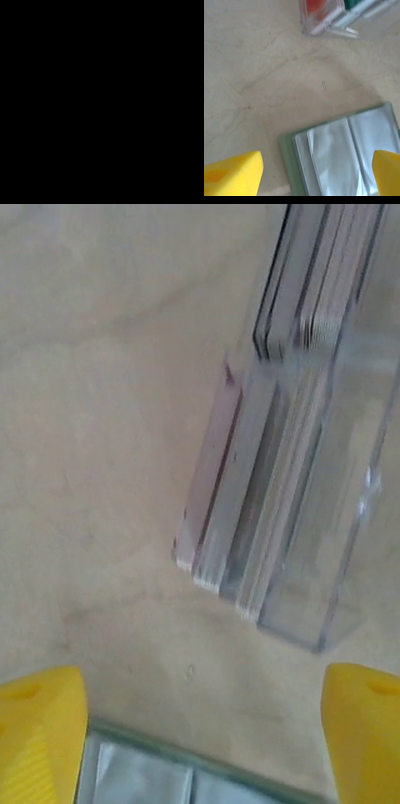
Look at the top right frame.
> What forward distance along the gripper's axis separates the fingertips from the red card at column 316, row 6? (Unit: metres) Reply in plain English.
Depth-wise, along the approach, the red card at column 316, row 6 lies in front of the fingers by 0.134 m.
